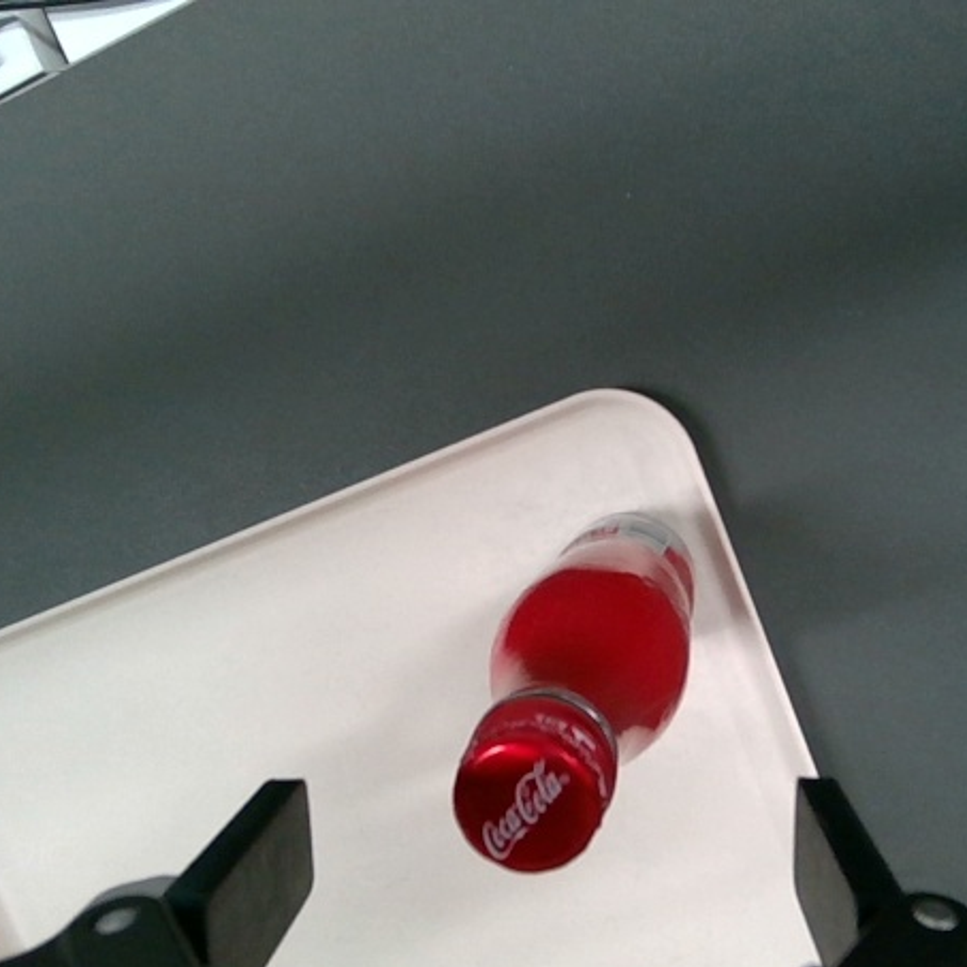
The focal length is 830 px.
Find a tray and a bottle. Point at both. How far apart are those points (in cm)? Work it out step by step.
Tray: at (84, 741), depth: about 35.4 cm
Bottle: at (592, 645), depth: about 19.7 cm
Offset across the image: about 23.1 cm
Depth offset = 35.4 - 19.7 = 15.7 cm
Total distance = sqrt(offset across the image^2 + depth offset^2) = sqrt(23.1^2 + 15.7^2) = 27.9 cm
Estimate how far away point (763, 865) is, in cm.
32.5
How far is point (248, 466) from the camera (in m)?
0.330
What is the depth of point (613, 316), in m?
0.307
